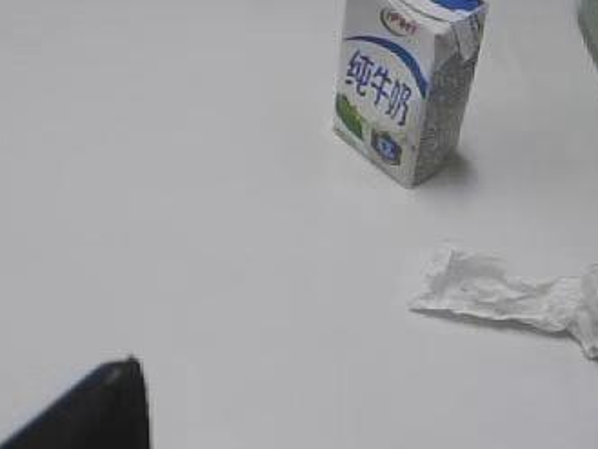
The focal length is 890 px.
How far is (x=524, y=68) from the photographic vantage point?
20.86 inches

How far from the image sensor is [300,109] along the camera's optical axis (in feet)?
1.63

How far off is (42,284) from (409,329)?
0.540 ft

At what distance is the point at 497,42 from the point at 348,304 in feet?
0.76

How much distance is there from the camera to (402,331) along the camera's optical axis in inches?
15.48

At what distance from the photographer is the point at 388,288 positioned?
0.41m

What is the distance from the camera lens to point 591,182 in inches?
18.15

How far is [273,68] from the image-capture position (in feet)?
1.71

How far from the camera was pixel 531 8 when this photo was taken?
1.889 feet

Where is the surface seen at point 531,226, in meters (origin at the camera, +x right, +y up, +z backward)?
(0.116, -0.001, -0.438)

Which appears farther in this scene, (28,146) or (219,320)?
(28,146)

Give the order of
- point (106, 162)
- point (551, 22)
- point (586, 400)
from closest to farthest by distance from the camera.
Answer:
point (586, 400)
point (106, 162)
point (551, 22)

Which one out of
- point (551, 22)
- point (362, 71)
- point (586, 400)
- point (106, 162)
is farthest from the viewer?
point (551, 22)

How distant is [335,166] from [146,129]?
0.10 metres

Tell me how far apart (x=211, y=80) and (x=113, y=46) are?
67 mm

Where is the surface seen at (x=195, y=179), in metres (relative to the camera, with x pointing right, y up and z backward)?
(-0.052, 0.023, -0.457)

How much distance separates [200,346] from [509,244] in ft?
0.51

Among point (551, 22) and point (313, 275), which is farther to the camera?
point (551, 22)

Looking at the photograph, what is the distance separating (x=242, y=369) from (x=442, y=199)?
14.0cm

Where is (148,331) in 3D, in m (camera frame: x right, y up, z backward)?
(-0.064, -0.046, -0.393)

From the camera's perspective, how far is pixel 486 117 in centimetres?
49.6

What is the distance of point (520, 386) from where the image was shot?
14.73 inches

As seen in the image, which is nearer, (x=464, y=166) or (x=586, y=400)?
(x=586, y=400)
